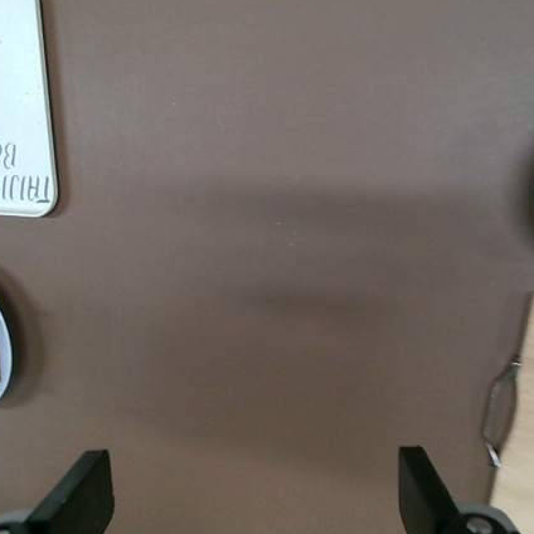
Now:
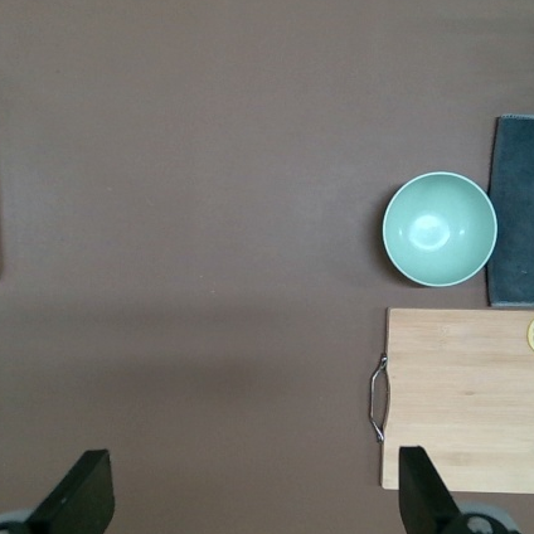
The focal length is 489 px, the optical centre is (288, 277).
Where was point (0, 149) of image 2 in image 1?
[61, 53]
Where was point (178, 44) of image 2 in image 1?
out of view
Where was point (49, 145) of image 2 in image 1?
[110, 47]
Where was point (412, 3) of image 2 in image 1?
out of view
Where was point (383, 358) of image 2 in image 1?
[514, 362]
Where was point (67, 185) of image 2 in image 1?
[129, 99]
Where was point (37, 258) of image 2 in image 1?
[100, 187]
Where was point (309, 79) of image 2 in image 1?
out of view
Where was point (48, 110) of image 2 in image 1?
[108, 0]
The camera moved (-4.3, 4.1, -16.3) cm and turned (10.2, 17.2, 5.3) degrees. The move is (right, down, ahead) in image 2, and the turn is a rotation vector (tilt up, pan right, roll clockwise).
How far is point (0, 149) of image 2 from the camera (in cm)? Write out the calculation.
In image 1: (61, 53)
Lens distortion: small
Without the rotation = (61, 53) rotated by (-10.2, -17.2, -5.3) degrees = (-149, 147)
Disparity in x = -149 − 0 = -149 px
Pixels from centre = -149 − 288 = -437 px
Depth = (focal length × move right − pixels from centre × move ahead) ÷ disparity = (489 × (-4.3) − (-437) × (-16.3)) ÷ (-149) = (-2102.7 − 7123.1) ÷ (-149) = -9225.8 ÷ (-149) = 61.9 cm
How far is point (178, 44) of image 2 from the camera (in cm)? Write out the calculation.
In image 1: out of view, so can't triangulate
Depth ≈ 60.5 cm
